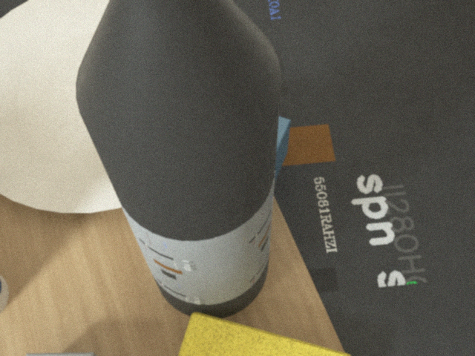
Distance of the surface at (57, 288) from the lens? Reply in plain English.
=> I'd say 45.8 cm.
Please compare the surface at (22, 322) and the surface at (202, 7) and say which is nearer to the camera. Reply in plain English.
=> Closer: the surface at (202, 7)
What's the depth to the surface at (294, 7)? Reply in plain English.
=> It's about 58.4 cm away.
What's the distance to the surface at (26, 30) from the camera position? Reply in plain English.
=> Estimated at 56.2 cm.
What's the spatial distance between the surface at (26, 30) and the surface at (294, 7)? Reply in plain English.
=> About 25.3 cm, straight-line.
